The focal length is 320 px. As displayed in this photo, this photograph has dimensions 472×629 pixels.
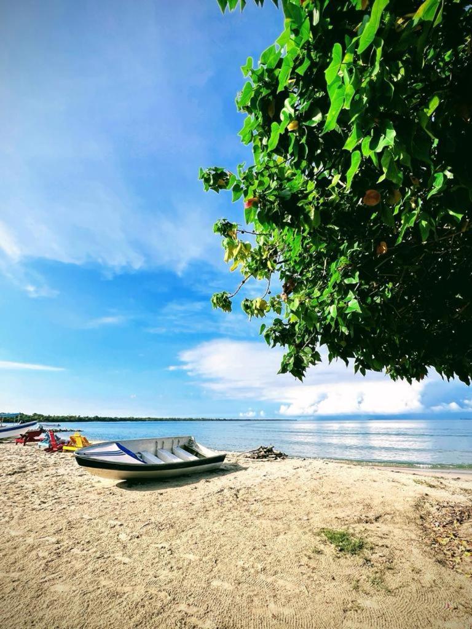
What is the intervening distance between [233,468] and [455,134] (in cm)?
1279

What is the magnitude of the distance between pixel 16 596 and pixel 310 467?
10507mm

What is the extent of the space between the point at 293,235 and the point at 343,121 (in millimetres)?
1706

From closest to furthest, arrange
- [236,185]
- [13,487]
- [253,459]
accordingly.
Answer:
[236,185]
[13,487]
[253,459]

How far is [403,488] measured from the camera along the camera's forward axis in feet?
29.5

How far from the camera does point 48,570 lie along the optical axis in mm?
4480

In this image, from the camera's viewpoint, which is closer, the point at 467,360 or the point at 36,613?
the point at 36,613

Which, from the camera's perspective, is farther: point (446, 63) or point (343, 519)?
point (343, 519)

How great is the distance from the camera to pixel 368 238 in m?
3.92

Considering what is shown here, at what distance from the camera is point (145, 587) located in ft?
13.4

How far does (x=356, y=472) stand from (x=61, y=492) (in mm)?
9670

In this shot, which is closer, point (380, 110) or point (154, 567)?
point (380, 110)

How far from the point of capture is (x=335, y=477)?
34.1 ft

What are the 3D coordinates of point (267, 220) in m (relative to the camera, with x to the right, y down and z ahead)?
(0.33, -0.99, 3.37)

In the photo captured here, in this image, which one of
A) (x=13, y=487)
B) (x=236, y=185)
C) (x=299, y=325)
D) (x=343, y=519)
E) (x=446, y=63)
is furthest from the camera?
(x=13, y=487)

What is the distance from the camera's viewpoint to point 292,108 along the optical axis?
2641 millimetres

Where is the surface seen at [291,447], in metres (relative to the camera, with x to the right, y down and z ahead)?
(6.05, 14.64, 35.16)

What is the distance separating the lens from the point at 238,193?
3.53 m

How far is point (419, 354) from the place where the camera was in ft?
16.6

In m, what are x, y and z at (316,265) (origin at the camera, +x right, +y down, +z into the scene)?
(1.24, -0.75, 4.91)

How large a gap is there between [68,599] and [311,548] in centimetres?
347

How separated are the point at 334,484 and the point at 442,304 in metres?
7.02

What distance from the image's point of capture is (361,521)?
6324 mm
